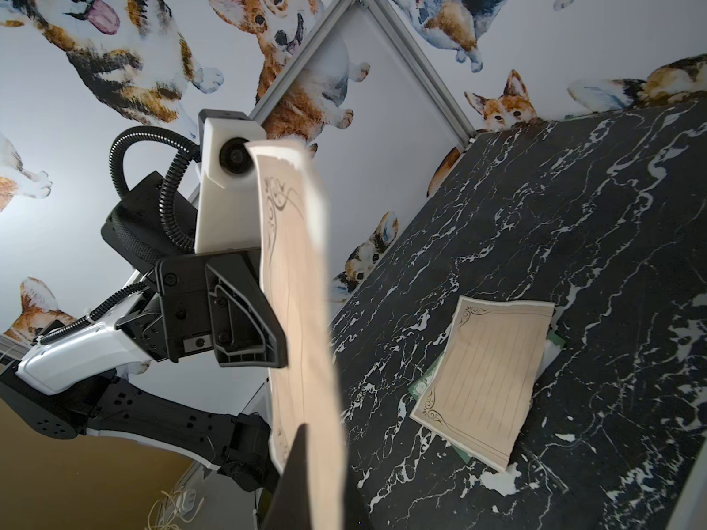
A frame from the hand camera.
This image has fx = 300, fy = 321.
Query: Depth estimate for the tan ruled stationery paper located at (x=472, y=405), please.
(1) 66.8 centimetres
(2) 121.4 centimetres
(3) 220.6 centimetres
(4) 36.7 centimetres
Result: 4
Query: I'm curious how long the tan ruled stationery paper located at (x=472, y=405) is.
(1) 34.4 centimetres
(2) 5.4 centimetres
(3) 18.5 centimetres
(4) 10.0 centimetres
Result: 3
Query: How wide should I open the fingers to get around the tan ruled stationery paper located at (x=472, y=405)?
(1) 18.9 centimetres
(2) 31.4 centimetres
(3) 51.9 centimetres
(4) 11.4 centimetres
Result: 4
